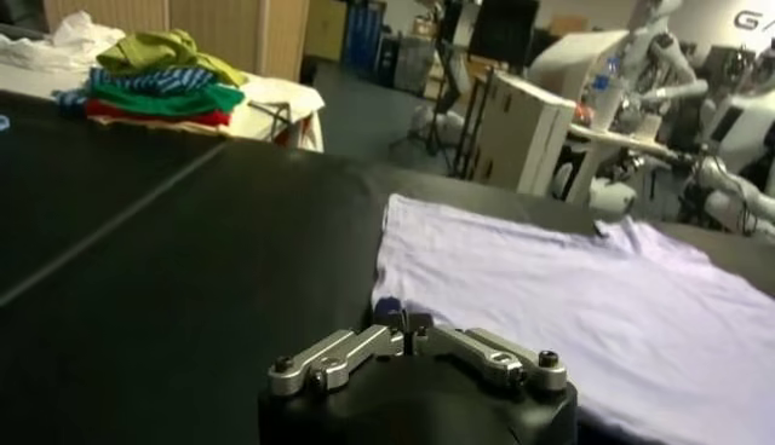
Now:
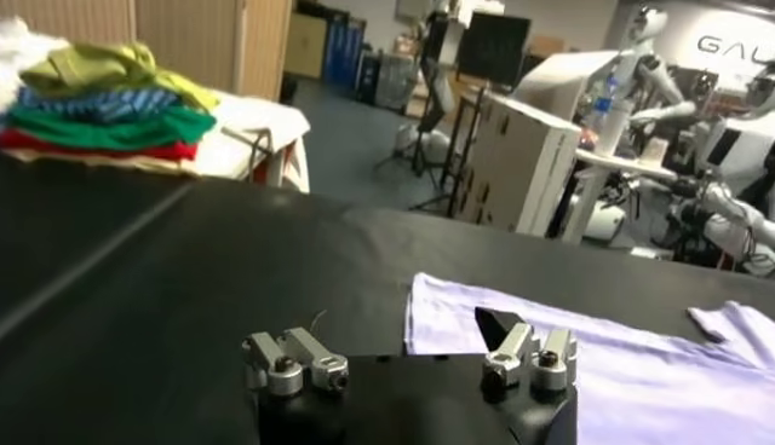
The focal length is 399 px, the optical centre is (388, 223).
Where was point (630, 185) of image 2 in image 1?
[635, 163]
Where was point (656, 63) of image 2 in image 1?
[670, 41]
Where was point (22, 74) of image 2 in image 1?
[97, 57]
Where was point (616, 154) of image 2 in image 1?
[612, 129]
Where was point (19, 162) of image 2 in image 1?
[100, 125]
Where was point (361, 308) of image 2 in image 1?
[352, 226]
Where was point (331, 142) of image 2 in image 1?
[349, 122]
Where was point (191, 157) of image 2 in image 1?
[226, 123]
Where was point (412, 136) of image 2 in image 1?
[427, 117]
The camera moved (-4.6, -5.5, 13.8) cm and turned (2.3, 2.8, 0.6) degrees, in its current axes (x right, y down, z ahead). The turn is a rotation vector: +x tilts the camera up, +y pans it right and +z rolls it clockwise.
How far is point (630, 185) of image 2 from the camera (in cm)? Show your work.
Match in image 1: (635, 163)
Lens distortion: small
With the camera's turn undone = (635, 163) rotated by (-2.3, -2.8, -0.6) degrees = (607, 178)
Disparity in x = 607 − 630 = -23 px
Pixels from centre = 607 − 388 = 219 px
Depth = (focal length × move right − pixels from centre × move ahead) / disparity = (399 × (-4.6) − 219 × 13.8) / (-23) = (-1835.4 − 3022.2) / (-23) = -4857.6 / (-23) = 211.2 cm
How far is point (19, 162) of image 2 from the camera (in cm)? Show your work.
Match in image 1: (100, 125)
Lens distortion: small
With the camera's turn undone = (100, 125) rotated by (-2.3, -2.8, -0.6) degrees = (71, 142)
Disparity in x = 71 − 19 = 52 px
Pixels from centre = 71 − 388 = -317 px
Depth = (focal length × move right − pixels from centre × move ahead) / disparity = (399 × (-4.6) − (-317) × 13.8) / 52 = (-1835.4 − (-4374.6)) / 52 = 2539.2 / 52 = 48.8 cm
